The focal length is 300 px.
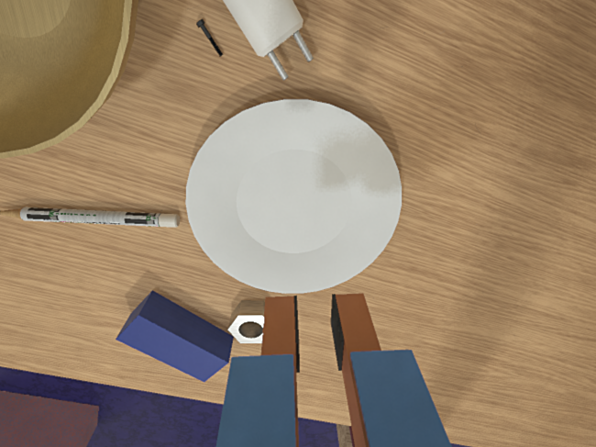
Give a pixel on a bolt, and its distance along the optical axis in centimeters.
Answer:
[209, 36], 18.7 centimeters

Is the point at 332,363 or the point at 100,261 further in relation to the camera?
the point at 332,363

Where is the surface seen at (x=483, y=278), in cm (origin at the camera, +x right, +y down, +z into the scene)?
(18.3, 5.4, 29.9)

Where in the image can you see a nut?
(248,328)

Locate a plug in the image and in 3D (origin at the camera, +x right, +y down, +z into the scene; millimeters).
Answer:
(261,11), at (-20, -118, 165)

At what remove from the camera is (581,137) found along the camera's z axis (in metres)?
0.232

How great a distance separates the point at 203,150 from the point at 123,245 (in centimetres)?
12.6

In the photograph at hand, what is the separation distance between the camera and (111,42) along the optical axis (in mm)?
171

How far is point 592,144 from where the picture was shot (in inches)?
9.25

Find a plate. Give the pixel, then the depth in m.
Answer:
(293, 196), 0.244 m

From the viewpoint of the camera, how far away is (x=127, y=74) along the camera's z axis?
0.199 m

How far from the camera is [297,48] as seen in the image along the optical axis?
195mm

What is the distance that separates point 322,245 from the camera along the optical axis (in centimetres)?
26.8

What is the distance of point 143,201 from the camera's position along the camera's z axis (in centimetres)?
24.5

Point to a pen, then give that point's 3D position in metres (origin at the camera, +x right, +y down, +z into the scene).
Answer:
(93, 217), at (-0.163, -0.005, 0.239)

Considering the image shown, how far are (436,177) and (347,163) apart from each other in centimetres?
7.7

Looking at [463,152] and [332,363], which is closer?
[463,152]

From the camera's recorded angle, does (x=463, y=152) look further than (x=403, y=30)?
Yes

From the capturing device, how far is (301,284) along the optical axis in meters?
0.276

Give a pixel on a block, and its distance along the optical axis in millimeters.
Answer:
(177, 337), 279 millimeters

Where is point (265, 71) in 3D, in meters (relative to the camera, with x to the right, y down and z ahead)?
(-0.022, -0.103, 0.201)

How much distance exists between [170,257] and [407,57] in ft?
0.814

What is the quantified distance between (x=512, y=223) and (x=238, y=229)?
0.788 feet
